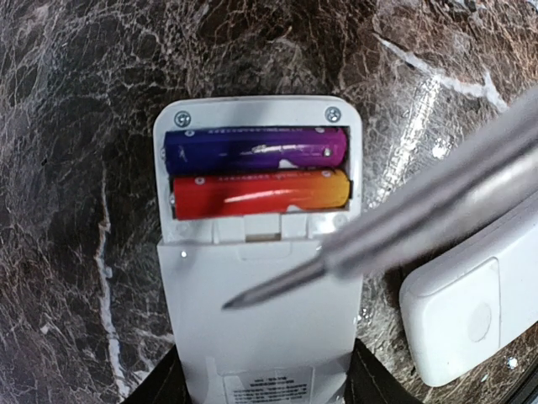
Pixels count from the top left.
To start with the rightmost of the two items in the image, which should the arm pick up, the screwdriver located at (486, 177) or the orange-red battery located at (264, 193)?
[A] the screwdriver
[B] the orange-red battery
A
In which direction, rightward or leftward from the camera, would a sideways sweep of the orange-red battery located at (264, 193) bring it into contact with the screwdriver located at (486, 177)?
[A] leftward
[B] rightward
B
